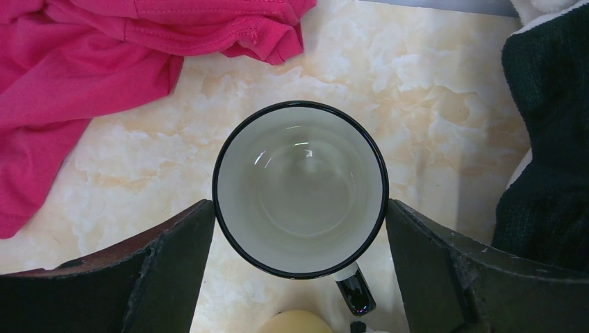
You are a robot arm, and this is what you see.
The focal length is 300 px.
Set the gripper width for the upright white enamel mug: how wide is it? Tell me briefly.
Answer:
About 7.9 centimetres across.
Which is nearer in depth, the upright white enamel mug or the red cloth? Tell me briefly.
Answer:
That would be the upright white enamel mug.
how far apart the upright white enamel mug at column 299, row 187 and the table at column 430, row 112
Tell me briefly.
Answer:
Best guess: 14.0 centimetres.
